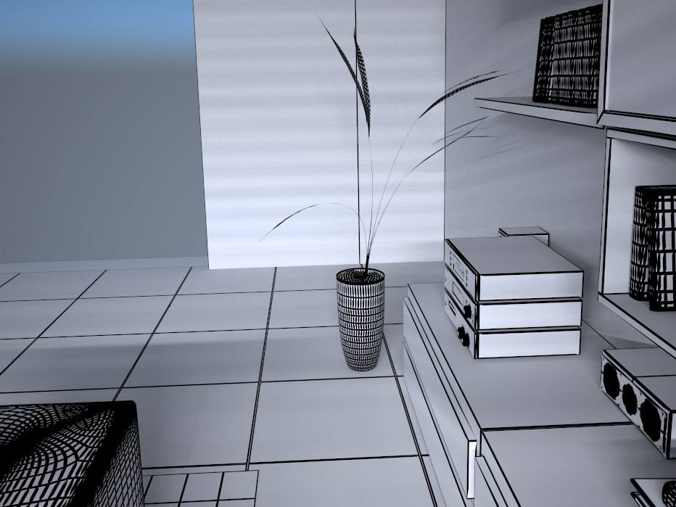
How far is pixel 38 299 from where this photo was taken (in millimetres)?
3982

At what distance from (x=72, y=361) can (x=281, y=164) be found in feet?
6.19

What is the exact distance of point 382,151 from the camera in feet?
14.3

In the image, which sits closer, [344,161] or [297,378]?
[297,378]

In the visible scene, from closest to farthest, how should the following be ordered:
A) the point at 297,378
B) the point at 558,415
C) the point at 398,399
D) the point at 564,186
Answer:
the point at 558,415 < the point at 564,186 < the point at 398,399 < the point at 297,378

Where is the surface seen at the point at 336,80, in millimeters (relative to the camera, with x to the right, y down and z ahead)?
(-12, -1161, 4218)

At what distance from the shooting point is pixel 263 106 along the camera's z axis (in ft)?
13.9

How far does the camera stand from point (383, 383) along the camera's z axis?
2.85m

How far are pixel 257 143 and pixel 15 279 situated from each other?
1894 mm

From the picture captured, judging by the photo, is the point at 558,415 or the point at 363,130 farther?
the point at 363,130

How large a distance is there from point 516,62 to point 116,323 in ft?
8.20

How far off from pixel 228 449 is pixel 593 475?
1.35m

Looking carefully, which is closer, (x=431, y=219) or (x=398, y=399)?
(x=398, y=399)

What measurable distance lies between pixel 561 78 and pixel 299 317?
2175 millimetres

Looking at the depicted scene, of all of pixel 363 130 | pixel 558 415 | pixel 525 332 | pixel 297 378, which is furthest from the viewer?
pixel 363 130

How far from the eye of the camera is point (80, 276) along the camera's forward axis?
4422 millimetres

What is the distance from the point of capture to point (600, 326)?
2178mm

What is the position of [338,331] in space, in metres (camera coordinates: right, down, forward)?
(0.00, 0.41, 3.41)

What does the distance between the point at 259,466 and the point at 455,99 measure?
104 inches

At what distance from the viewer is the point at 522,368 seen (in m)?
1.96

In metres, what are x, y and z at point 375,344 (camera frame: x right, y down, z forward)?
(0.17, 0.40, 2.89)

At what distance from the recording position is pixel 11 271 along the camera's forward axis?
458 centimetres

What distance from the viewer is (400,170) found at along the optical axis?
4.41 metres
